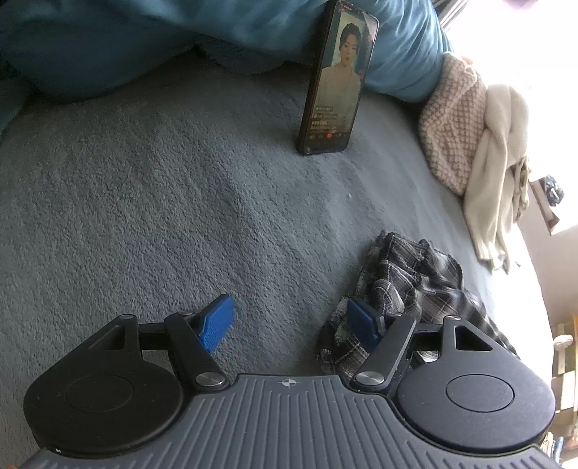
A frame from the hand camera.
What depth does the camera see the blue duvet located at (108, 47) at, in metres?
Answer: approx. 0.115 metres
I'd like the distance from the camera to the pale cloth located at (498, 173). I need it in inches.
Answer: approx. 15.1 inches
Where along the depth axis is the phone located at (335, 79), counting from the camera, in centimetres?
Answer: approx. 22.1 centimetres
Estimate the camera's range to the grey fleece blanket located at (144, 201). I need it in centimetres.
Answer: approx. 15.3 centimetres
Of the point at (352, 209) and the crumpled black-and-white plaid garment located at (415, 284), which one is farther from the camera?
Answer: the point at (352, 209)
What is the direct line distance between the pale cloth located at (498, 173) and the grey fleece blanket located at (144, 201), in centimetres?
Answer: approx. 54.5 centimetres
